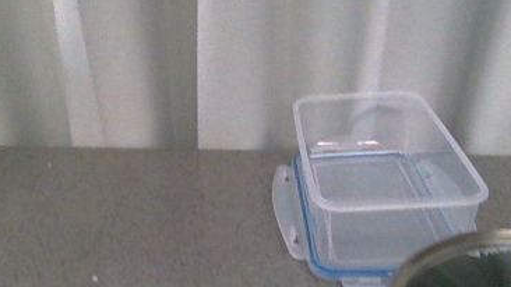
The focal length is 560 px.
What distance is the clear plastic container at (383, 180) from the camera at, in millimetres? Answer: About 558 mm.
